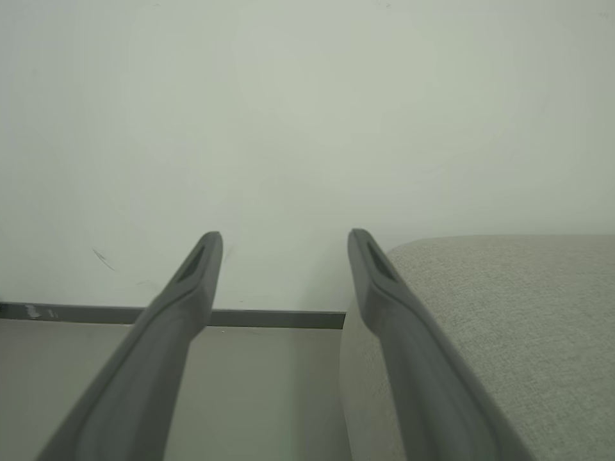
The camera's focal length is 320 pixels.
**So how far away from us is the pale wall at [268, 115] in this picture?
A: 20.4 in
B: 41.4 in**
A: 20.4 in

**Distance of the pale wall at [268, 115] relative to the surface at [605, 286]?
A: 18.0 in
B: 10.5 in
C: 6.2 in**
A: 18.0 in

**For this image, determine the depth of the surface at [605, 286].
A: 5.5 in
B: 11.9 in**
B: 11.9 in

